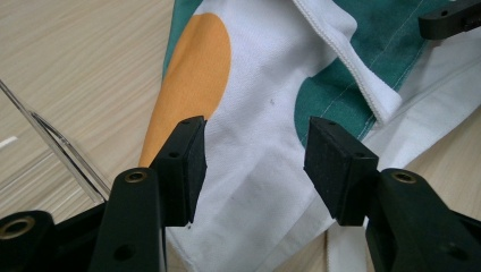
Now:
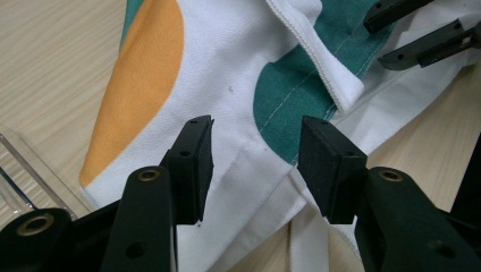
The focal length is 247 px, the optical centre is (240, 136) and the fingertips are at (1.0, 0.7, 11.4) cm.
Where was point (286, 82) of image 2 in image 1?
[325, 95]
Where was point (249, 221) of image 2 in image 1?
[293, 226]
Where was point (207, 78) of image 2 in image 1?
[251, 92]
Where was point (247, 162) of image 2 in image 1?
[289, 169]
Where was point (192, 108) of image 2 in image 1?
[237, 118]
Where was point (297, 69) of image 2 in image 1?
[334, 83]
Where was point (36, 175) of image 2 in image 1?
[86, 180]
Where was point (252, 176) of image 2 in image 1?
[294, 182]
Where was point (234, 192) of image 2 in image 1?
[278, 197]
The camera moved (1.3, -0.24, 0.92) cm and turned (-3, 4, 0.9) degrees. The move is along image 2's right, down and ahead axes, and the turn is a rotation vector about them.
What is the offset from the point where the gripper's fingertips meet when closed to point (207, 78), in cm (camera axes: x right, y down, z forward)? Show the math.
Match in image 1: (251, 92)
Lens distortion: small
Without the rotation = (251, 92) rotated by (3, -4, -0.9) degrees = (233, 79)
Disparity in x = 233 - 207 = 26 px
Pixels from centre = 233 - 240 = -7 px
Depth = (focal length * move right - pixels from centre * move ahead) / disparity = (247 * 1.3 - (-7) * 0.92) / 26 = (321.1 - (-6.44)) / 26 = 327.54 / 26 = 12.6 cm
Right of the camera = (x - centre x) * depth / focal length = (207 - 240) * 12.6 / 247 = -1.7 cm
Down from the camera = (y - centre y) * depth / focal length = (78 - 136) * 12.6 / 247 = -3.0 cm
Offset = (right, down, depth) - fingertips = (-1.7, -3.0, 12.6) - (1.0, 0.7, 11.4) = (-2.7, -3.7, 1.2) cm
Between the fingers? no
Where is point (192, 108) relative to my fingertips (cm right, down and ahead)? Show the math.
Match in image 1: (237, 118)
Lens distortion: small
Without the rotation = (237, 118) rotated by (3, -4, -0.9) degrees = (219, 105)
Disparity in x = 219 - 192 = 27 px
Pixels from centre = 219 - 240 = -21 px
Depth = (focal length * move right - pixels from centre * move ahead) / disparity = (247 * 1.3 - (-21) * 0.92) / 27 = (321.1 - (-19.32)) / 27 = 340.42 / 27 = 12.6 cm
Right of the camera = (x - centre x) * depth / focal length = (192 - 240) * 12.6 / 247 = -2.4 cm
Down from the camera = (y - centre y) * depth / focal length = (108 - 136) * 12.6 / 247 = -1.4 cm
Offset = (right, down, depth) - fingertips = (-2.4, -1.4, 12.6) - (1.0, 0.7, 11.4) = (-3.4, -2.1, 1.2) cm
Between the fingers? no
